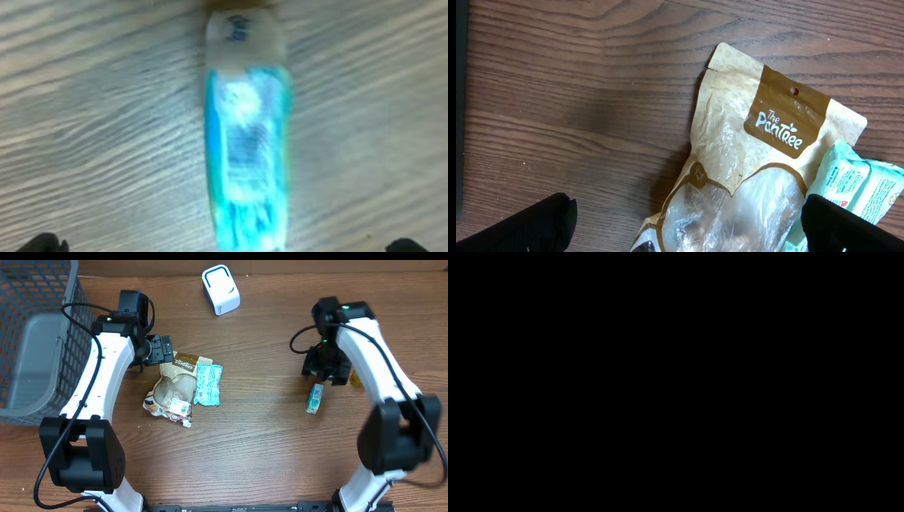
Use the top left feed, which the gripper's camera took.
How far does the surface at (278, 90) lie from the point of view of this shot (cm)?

Its depth is about 14.2 centimeters.

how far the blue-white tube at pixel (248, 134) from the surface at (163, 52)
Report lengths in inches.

Around 2.3 inches.

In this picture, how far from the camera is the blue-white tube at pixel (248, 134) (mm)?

Approximately 149 millimeters.

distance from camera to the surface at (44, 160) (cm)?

21.1 centimeters from the camera.

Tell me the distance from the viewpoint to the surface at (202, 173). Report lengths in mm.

Looks like 222 millimeters.

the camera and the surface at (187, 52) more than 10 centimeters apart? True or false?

True.

